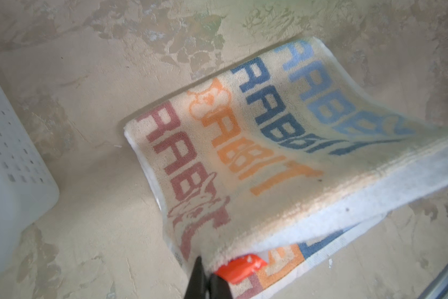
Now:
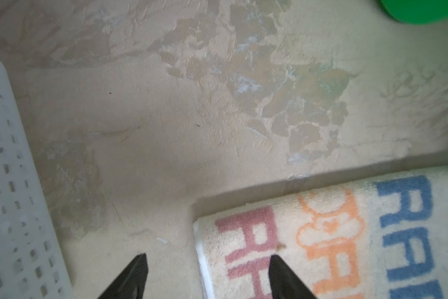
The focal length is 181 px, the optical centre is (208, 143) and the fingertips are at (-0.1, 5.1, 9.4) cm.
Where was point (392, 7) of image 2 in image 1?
out of view
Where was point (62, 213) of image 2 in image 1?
[42, 144]
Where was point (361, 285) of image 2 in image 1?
[242, 132]
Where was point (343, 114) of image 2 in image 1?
[222, 41]
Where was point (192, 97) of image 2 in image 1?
[119, 50]
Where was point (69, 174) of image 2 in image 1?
[42, 117]
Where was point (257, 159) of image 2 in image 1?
[172, 80]
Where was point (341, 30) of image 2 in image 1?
out of view
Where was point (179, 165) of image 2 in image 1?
[120, 95]
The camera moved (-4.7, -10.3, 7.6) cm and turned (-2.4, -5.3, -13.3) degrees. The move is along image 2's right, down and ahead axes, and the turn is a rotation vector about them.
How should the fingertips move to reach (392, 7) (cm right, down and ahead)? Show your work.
Match in image 1: out of view, so can't triangulate
Estimated depth ≈ 14.8 cm
Right of the camera ≈ 15.2 cm
Down from the camera ≈ -10.4 cm
From the fingertips = (right, down, depth) - fingertips = (15.2, -10.4, 14.8) - (-0.1, 5.1, 9.4) = (15.3, -15.5, 5.4) cm
Between the fingers? no
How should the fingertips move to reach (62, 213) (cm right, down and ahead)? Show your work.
Match in image 1: (42, 144)
Lens distortion: small
Corrected for the turn = (42, 144) rotated by (2.4, 5.3, 13.3) degrees = (74, 103)
Parallax in y = 103 - 213 = -110 px
Pixels from centre = 103 - 143 = -40 px
Depth = (focal length · move down - pixels from centre · move ahead) / parallax = (181 · (-10.3) - (-40) · 7.6) / (-110) = (-1864.3 - (-304)) / (-110) = -1560.3 / (-110) = 14.2 cm
Right of the camera ≈ -11.5 cm
Down from the camera ≈ 5.1 cm
From the fingertips = (right, down, depth) - fingertips = (-11.5, 5.1, 14.2) - (-0.1, 5.1, 9.4) = (-11.4, 0.0, 4.8) cm
Between the fingers? no
